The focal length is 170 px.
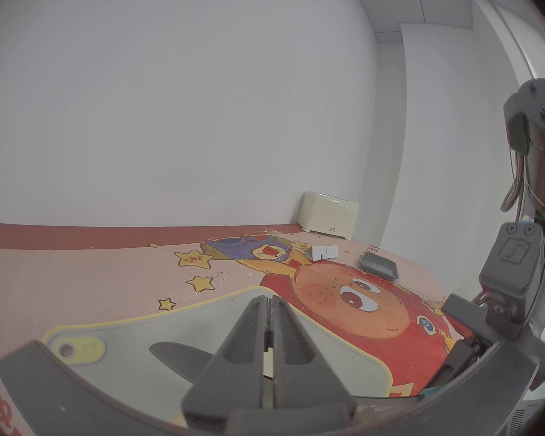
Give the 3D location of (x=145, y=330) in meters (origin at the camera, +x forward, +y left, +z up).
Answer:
(0.108, 0.110, -0.101)

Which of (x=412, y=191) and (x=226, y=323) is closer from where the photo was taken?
(x=226, y=323)

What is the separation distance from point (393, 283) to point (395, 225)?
1.043m

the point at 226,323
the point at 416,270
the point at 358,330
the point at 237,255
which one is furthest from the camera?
the point at 416,270

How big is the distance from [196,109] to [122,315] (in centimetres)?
40.6

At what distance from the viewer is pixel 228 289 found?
21.1 centimetres

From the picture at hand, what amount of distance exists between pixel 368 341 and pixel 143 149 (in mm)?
485

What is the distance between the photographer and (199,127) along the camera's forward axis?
1.132ft

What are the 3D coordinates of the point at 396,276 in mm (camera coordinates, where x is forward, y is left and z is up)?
(354, -309, -146)

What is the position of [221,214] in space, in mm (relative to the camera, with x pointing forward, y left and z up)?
(464, 143, 9)

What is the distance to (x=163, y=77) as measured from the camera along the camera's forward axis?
0.803ft

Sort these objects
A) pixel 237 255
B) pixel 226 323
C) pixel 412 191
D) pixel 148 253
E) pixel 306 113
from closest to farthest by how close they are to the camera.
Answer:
1. pixel 226 323
2. pixel 148 253
3. pixel 237 255
4. pixel 306 113
5. pixel 412 191

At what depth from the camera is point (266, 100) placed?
45.5 centimetres

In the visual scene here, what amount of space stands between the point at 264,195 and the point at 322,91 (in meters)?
0.560

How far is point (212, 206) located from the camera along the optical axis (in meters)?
0.435

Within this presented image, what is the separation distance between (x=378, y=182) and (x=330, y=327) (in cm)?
146.9

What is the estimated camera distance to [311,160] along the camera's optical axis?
0.710 meters

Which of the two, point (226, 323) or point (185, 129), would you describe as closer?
point (226, 323)

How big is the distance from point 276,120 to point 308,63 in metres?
0.333

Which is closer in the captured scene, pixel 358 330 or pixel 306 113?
pixel 358 330

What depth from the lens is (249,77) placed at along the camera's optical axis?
1.272ft

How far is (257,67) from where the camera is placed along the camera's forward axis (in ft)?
1.284

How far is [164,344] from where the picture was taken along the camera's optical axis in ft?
0.283
